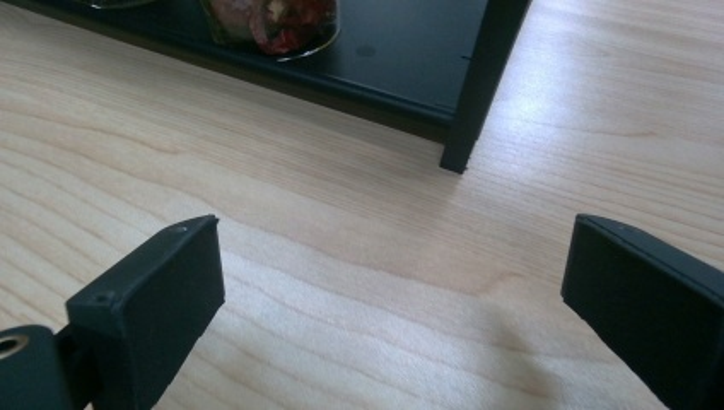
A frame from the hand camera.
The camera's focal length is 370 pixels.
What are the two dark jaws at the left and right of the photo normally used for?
Gripping and picking up objects
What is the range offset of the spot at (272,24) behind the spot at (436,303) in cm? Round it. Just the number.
5
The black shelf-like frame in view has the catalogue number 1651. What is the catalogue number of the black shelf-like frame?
Its catalogue number is 1651.
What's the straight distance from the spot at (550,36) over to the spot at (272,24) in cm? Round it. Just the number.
16
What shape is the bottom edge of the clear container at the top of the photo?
Rounded
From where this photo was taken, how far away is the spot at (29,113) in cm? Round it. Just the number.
16
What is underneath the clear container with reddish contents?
A black shelf or tray
